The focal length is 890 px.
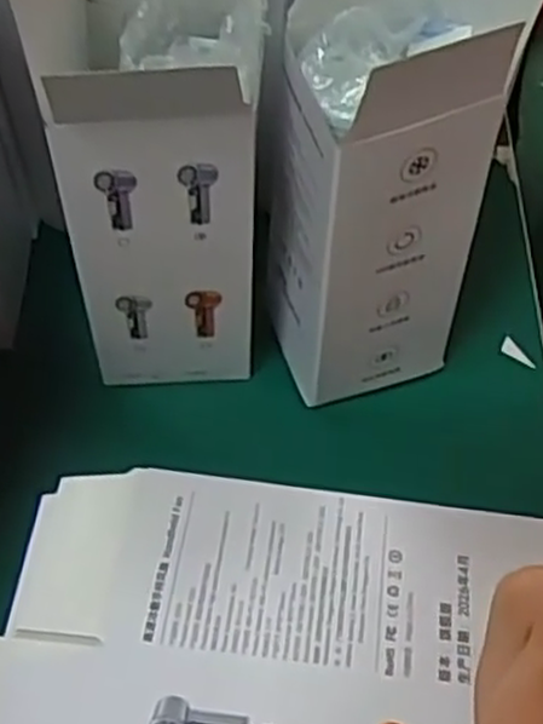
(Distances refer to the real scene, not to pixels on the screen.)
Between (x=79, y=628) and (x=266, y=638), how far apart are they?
6.4 cm

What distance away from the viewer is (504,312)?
1.540 feet

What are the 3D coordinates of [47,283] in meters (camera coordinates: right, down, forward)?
(-0.108, -0.038, 0.438)

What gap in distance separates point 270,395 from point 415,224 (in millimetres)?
126

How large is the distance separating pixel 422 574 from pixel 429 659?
1.20 inches

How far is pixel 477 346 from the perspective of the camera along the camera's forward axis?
45.1 cm

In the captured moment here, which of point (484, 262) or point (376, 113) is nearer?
point (376, 113)

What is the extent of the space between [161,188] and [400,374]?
0.16m

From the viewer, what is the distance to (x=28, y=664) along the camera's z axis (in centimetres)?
30.1

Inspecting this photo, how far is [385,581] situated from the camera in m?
0.32

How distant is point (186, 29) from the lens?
0.34 meters

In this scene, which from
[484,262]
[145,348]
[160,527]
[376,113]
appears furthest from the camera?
[484,262]

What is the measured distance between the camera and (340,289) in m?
0.36

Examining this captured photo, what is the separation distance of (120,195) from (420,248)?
122 millimetres

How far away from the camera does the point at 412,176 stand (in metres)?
0.33

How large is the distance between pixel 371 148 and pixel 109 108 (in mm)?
88

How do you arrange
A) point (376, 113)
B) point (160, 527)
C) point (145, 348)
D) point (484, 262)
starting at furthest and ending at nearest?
point (484, 262)
point (145, 348)
point (160, 527)
point (376, 113)

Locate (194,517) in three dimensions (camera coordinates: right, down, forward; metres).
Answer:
(-0.028, 0.057, 0.329)

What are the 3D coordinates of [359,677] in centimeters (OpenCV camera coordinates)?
(2.9, 10.5, 29.5)

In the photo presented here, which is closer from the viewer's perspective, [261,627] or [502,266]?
[261,627]

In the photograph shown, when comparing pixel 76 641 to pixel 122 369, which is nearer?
pixel 76 641

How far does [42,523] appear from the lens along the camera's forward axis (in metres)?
0.33

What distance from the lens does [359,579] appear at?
1.039 feet
